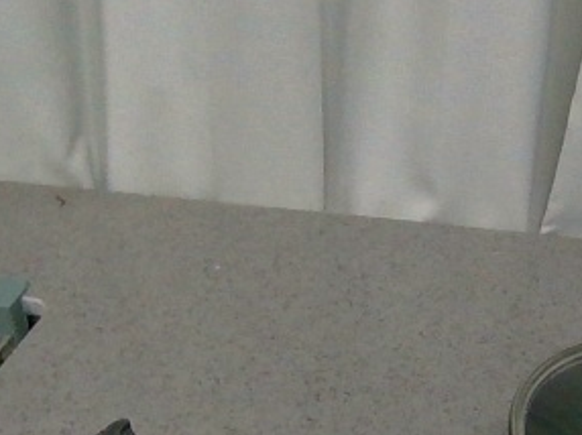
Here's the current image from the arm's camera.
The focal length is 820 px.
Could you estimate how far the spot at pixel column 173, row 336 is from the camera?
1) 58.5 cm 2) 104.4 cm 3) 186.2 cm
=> 1) 58.5 cm
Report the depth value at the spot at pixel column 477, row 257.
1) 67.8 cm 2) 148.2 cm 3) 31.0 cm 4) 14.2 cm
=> 1) 67.8 cm
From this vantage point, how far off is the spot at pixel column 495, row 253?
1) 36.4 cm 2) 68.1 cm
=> 2) 68.1 cm
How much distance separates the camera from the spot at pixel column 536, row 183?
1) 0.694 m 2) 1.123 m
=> 1) 0.694 m
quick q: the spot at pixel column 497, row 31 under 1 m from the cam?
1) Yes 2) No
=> 1) Yes
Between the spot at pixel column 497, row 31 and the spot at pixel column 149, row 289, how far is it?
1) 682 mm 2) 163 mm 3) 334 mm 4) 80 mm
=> 3) 334 mm
